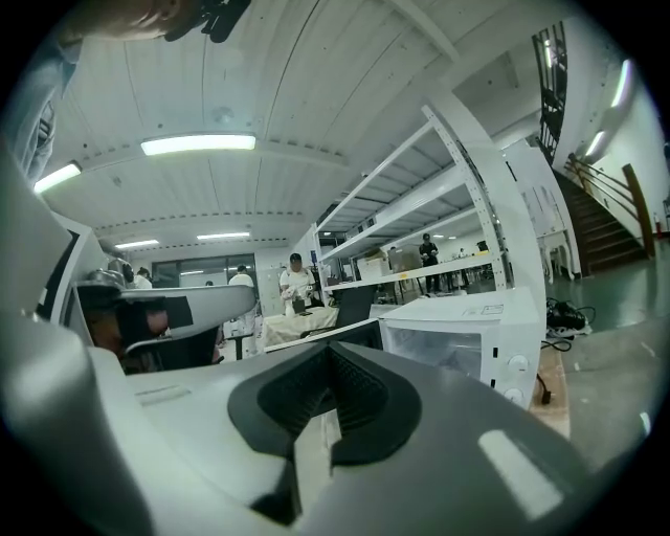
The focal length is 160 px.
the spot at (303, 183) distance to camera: 2.58 m.
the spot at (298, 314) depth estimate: 1.71 m.
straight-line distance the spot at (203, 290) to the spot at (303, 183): 2.93 m.
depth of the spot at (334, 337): 0.42 m.
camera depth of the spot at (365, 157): 1.86 m.
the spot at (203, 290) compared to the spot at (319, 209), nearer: The spot at (203, 290).
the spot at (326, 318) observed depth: 1.64 m.
